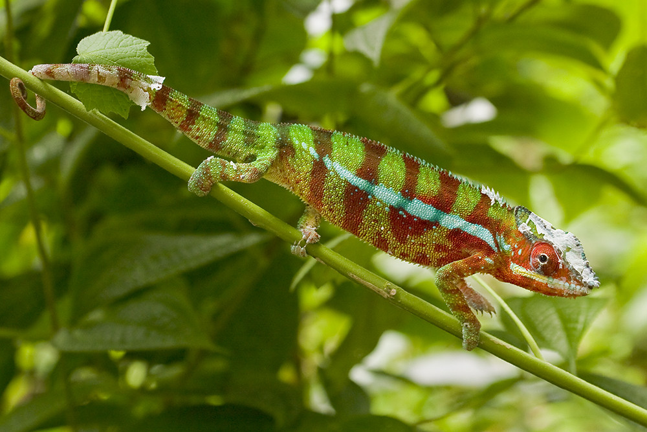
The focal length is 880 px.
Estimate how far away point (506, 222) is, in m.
0.50
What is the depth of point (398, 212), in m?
0.49
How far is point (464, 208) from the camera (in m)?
0.50
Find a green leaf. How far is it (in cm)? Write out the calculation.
Position in the image: (143, 263)
Edges: (71, 282), (265, 236)
Span in pixels = √((265 - 71)² + (282 - 236)²) = 199 px
Actual span ≈ 12.5 cm
Distance = focal length · actual span / span in pixels = 880 · 12.5 / 199 = 55.3 cm
